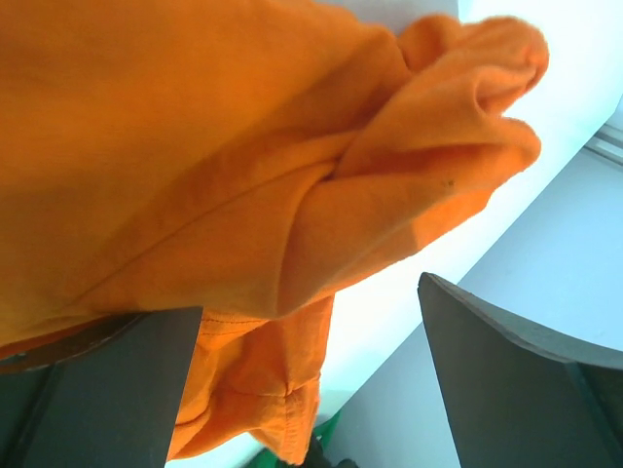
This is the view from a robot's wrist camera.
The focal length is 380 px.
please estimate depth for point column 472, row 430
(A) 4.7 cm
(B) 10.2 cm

B

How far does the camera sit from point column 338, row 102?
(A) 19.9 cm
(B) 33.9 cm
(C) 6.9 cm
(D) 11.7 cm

D

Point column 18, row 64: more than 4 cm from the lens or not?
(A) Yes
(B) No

A

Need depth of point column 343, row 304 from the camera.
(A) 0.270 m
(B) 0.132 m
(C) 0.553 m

A

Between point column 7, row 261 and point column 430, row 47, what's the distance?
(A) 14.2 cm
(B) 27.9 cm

A

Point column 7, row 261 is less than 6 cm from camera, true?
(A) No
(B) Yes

A

